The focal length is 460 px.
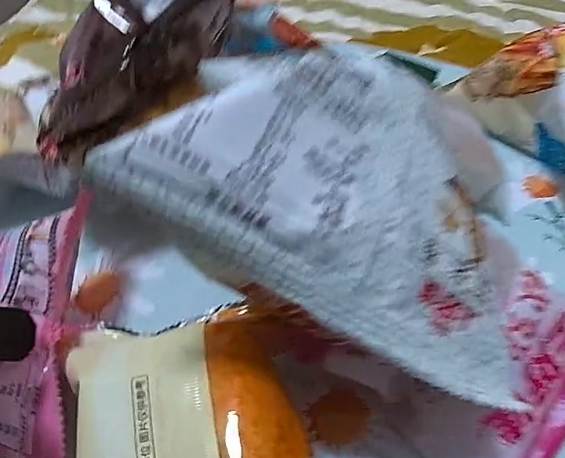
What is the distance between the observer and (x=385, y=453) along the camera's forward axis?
0.146 metres

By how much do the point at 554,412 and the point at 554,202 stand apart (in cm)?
11.6

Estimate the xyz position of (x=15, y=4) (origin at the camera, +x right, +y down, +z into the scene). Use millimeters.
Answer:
(-694, -668, 1005)

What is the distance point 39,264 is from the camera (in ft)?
0.475

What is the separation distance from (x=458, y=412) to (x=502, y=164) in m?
0.145

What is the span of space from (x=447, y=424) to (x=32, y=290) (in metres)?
0.156

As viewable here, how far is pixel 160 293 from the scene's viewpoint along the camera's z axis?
0.723 feet

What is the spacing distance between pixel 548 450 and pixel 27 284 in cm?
20.0

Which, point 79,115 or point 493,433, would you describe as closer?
point 493,433

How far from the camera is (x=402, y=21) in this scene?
752mm

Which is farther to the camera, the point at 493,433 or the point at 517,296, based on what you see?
the point at 517,296

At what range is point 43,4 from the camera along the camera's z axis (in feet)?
3.109

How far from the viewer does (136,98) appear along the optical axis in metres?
0.209

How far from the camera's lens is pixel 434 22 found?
0.749m

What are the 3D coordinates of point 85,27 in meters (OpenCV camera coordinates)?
(-0.094, -0.107, 0.201)

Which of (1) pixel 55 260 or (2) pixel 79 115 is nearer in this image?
(1) pixel 55 260

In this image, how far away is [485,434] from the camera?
0.474 feet
